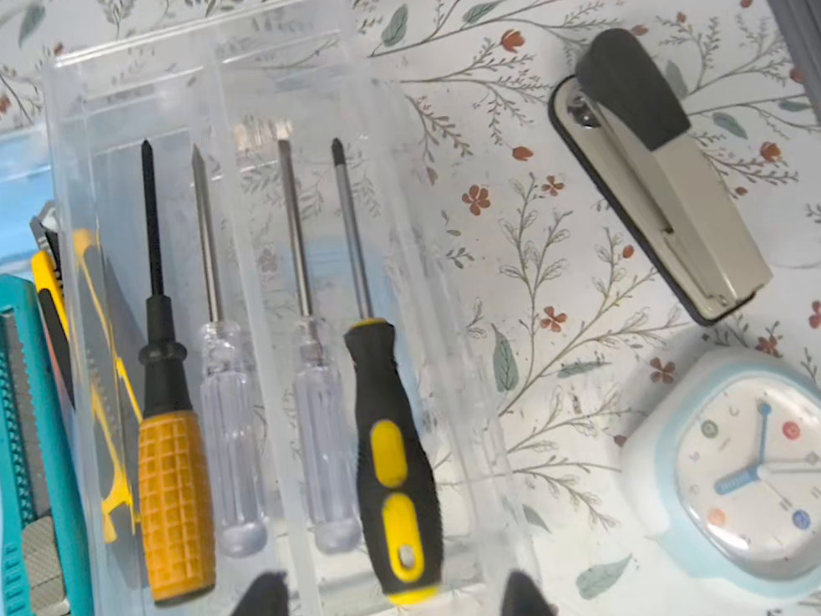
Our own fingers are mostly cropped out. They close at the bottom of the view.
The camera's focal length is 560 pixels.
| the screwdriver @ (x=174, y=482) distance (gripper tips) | 11cm. |
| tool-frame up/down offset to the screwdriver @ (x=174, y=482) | 5cm down. |
